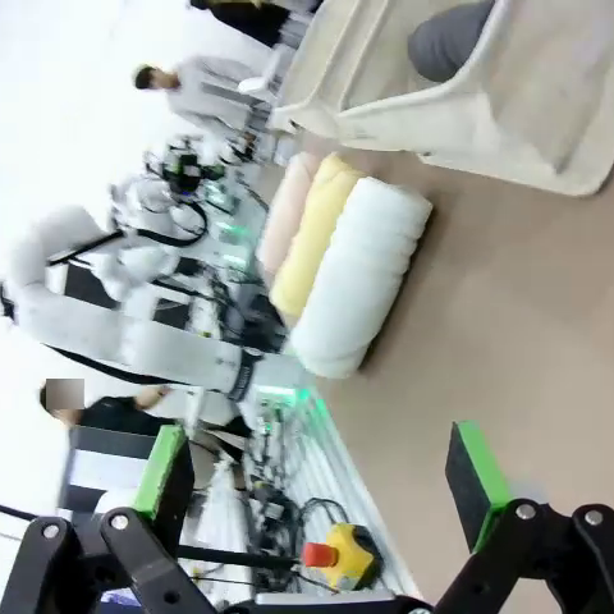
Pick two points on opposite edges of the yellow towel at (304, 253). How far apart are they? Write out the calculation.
True size ~ 21.2 cm
Edges: (279, 310), (345, 164)
Size in pixels = sqrt((345 - 279)**2 + (310 - 164)**2) = 160 px
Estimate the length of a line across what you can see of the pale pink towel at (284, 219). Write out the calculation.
True size ~ 21.5 cm
Edges: (267, 271), (306, 152)
Size in pixels = sqrt((306 - 267)**2 + (271 - 152)**2) = 125 px
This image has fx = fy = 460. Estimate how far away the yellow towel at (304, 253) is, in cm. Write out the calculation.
Depth = focal length * true size / size in pixels = 460 * 21.2 / 160 = 61.0 cm
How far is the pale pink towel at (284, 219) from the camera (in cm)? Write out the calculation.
Depth = focal length * true size / size in pixels = 460 * 21.5 / 125 = 79.1 cm
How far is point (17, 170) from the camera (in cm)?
377.9
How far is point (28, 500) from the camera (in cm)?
274.8
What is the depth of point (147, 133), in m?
4.156
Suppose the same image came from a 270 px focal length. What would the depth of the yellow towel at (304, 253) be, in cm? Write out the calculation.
Depth = focal length * true size / size in pixels = 270 * 21.2 / 160 = 35.8 cm
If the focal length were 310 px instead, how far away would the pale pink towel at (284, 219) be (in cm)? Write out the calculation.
Depth = focal length * true size / size in pixels = 310 * 21.5 / 125 = 53.3 cm
